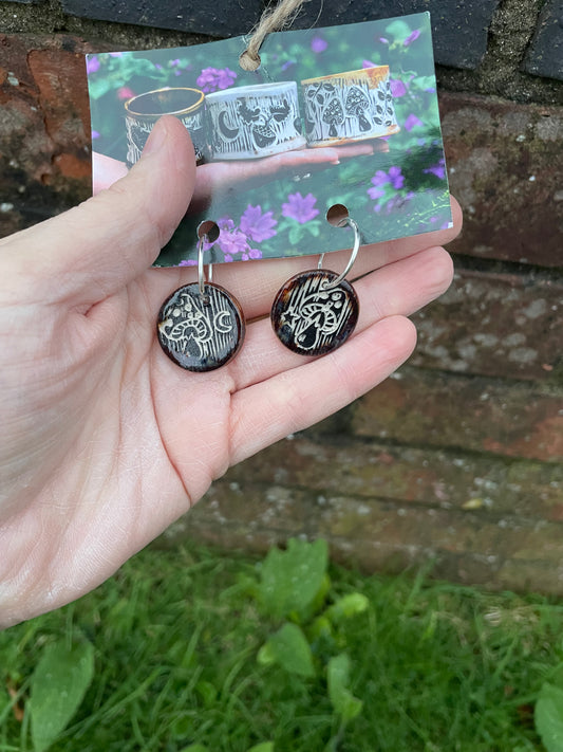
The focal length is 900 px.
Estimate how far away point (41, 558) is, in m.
0.207
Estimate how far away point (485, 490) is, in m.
0.273
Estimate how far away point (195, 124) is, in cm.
19.4
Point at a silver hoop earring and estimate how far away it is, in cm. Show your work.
Location: (201, 322)
Endpoints: (199, 371), (205, 222)
Apparent span = sqrt((205 - 199)^2 + (371 - 222)^2) = 149 px
True span: about 3.5 cm
Distance from the camera = focal length * true span / apparent span = 900 * 3.5 / 149 = 21.1 cm
